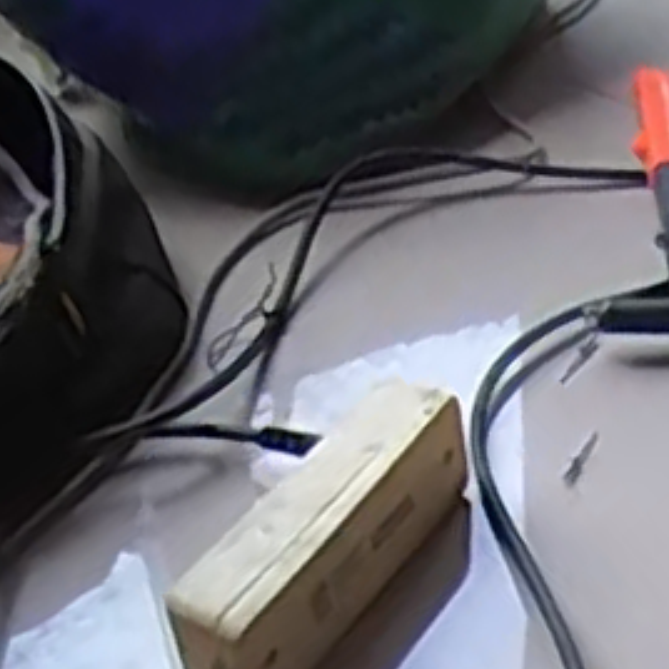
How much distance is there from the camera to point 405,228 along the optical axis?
85.5 cm

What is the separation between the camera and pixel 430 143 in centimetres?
90.7

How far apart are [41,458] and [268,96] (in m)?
0.287

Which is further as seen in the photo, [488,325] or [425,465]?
[488,325]

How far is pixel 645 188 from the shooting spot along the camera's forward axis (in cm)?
87.2

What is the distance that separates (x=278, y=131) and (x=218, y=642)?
0.395 m

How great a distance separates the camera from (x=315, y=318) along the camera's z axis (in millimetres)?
818

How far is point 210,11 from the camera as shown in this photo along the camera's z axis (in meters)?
0.841

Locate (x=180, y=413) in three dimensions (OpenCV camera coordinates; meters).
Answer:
(-0.073, 0.037, 0.701)

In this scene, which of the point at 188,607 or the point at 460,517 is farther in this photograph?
the point at 460,517

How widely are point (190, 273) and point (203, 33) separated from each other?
137 mm

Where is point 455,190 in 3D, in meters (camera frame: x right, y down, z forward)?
(0.073, -0.087, 0.871)

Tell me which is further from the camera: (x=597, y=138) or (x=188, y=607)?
(x=597, y=138)

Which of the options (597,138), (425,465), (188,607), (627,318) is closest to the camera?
(188,607)

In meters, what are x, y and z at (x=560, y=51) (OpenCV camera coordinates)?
(0.174, -0.218, 1.101)

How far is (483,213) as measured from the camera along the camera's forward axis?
869mm

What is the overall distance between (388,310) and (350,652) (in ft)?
0.884

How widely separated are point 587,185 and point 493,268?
81mm

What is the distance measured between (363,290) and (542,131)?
7.07 inches

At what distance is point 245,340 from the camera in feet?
2.540

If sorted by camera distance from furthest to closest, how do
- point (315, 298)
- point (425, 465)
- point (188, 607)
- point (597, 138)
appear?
1. point (597, 138)
2. point (315, 298)
3. point (425, 465)
4. point (188, 607)

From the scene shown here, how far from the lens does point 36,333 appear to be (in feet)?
2.230

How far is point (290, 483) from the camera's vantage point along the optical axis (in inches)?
23.62
